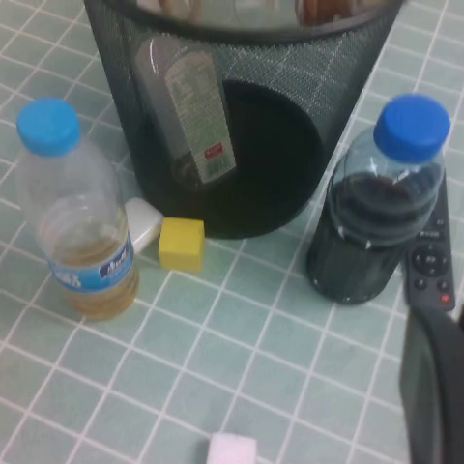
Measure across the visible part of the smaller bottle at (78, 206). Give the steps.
Real size ≈ 6.5 cm
Edges: (30, 225), (119, 191)
Size in the image = sqrt((119 - 30)^2 + (225 - 191)^2) = 95 px
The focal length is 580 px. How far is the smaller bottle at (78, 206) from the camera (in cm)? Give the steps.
Depth = focal length * real size / size in the image = 580 * 6.5 / 95 = 39.7 cm
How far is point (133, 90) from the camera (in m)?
0.491
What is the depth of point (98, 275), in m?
0.470
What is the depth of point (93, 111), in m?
0.735
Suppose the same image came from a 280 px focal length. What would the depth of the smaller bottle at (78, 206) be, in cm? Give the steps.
Depth = focal length * real size / size in the image = 280 * 6.5 / 95 = 19.2 cm
